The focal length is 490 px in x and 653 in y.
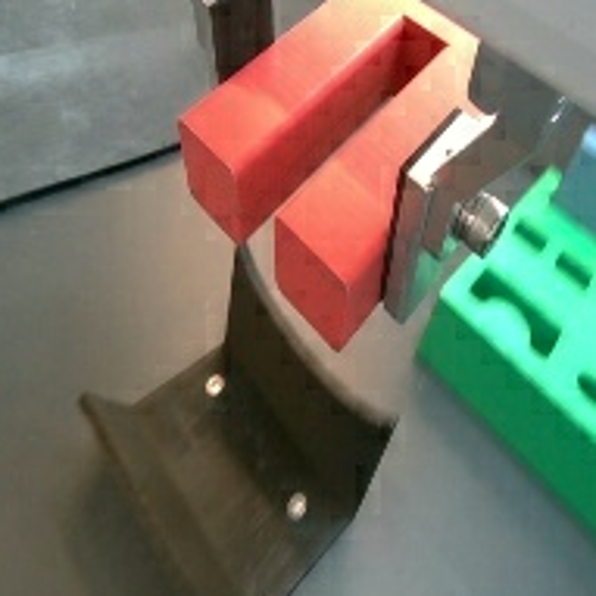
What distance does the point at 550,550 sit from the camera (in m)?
0.303

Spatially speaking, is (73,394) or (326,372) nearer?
(326,372)

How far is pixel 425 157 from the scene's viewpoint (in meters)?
0.108

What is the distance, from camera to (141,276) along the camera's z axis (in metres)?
0.355

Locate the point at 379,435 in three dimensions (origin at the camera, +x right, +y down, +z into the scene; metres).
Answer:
(0.040, 0.051, 0.242)

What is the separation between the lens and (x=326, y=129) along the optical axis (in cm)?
15.1

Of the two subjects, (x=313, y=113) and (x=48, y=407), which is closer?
(x=313, y=113)

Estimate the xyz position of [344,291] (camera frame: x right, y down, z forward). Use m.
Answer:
(0.011, -0.001, 0.116)

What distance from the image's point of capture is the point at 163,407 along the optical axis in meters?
0.292

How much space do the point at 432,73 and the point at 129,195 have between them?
311 millimetres

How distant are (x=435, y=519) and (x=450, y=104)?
218mm

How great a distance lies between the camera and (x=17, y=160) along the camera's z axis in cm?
36.2

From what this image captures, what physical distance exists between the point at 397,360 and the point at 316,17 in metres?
0.240

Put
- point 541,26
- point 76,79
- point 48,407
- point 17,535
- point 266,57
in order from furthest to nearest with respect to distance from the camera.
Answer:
point 76,79, point 48,407, point 17,535, point 266,57, point 541,26

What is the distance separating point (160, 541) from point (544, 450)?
9.70 inches

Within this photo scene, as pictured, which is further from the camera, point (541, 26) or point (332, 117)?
point (332, 117)

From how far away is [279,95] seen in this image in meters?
0.142

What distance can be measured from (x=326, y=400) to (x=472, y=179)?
0.172 metres

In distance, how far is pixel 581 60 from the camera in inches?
2.55

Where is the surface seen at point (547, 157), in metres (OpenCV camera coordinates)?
(0.286, -0.121, 0.554)

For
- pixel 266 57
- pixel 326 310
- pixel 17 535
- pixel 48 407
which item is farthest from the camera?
pixel 48 407

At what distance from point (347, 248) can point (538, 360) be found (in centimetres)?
25.3

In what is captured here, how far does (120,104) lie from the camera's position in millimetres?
412
